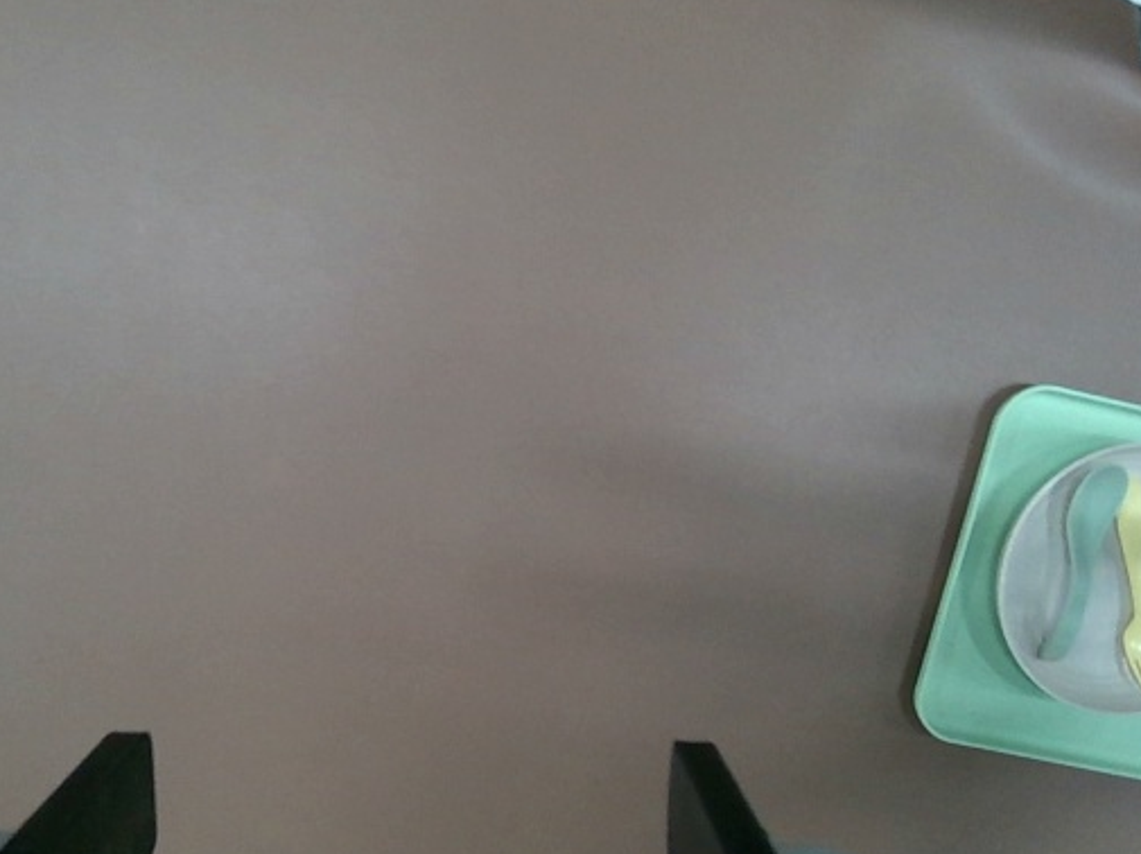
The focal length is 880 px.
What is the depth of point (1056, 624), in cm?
62.2
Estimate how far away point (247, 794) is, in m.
0.625
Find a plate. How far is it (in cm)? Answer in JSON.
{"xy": [1090, 676], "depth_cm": 63.3}
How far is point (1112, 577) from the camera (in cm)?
62.3
